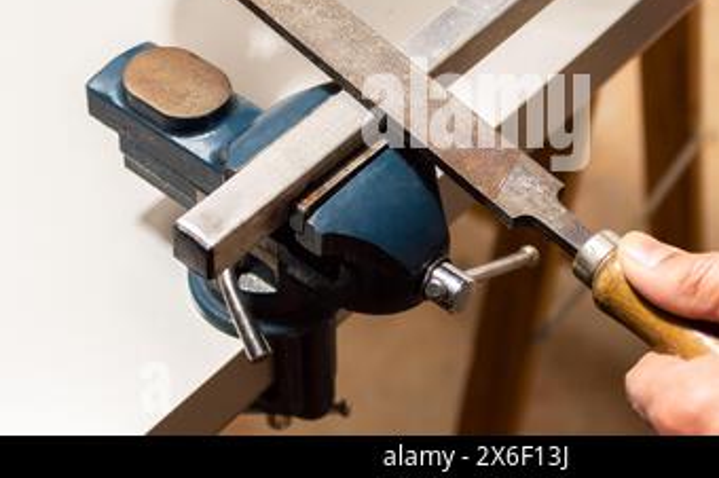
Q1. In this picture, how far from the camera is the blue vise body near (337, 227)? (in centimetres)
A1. 79.4 centimetres

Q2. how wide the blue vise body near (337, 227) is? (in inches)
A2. 2.3 inches

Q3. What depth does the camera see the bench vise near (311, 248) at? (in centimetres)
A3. 80.2 centimetres

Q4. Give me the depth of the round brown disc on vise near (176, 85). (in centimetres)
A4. 84.6 centimetres

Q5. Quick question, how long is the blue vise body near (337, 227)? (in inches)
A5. 5.6 inches

